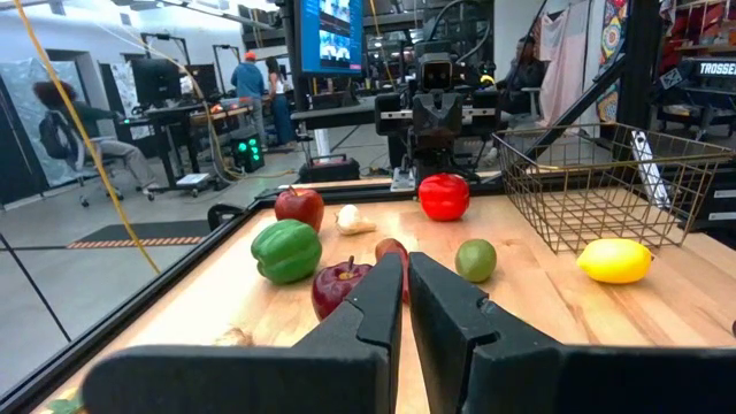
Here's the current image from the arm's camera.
Give me the width of the yellow lemon @ 614,260, please. Answer in inches. Answer: 1.9 in
What's the depth to the yellow lemon @ 614,260? Answer in inches. Answer: 15.9 in
Distance of the small green fruit @ 474,258 from the lens? Answer in inches. Answer: 17.3 in
